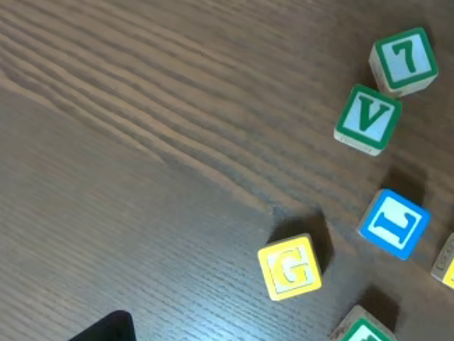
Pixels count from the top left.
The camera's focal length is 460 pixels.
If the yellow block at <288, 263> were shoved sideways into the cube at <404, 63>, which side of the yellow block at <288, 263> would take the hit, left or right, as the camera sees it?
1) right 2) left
1) right

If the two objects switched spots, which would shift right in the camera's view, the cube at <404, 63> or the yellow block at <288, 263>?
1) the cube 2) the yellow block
2) the yellow block

